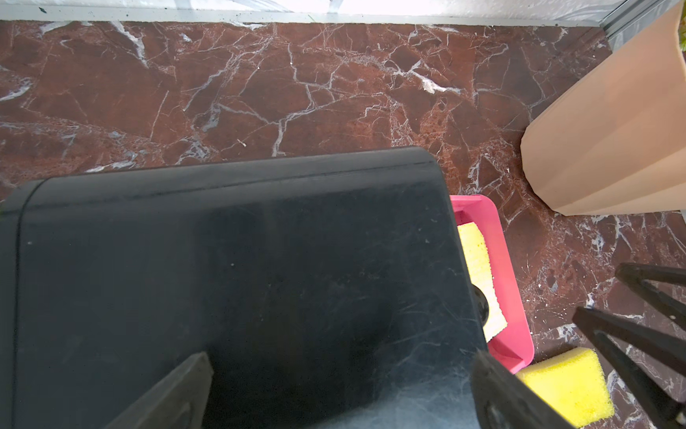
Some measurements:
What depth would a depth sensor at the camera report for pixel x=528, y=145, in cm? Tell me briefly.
About 39.4 centimetres from the camera.
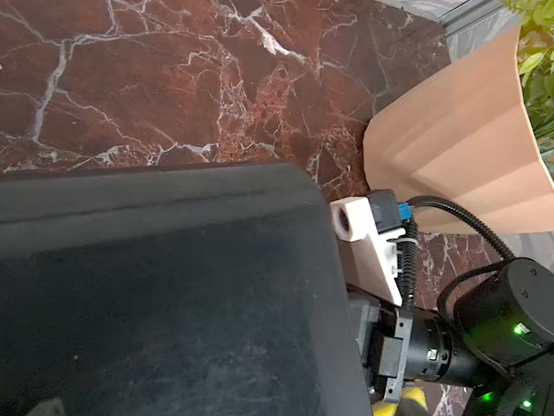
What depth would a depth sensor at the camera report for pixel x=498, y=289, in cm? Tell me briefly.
About 31.2 centimetres from the camera.
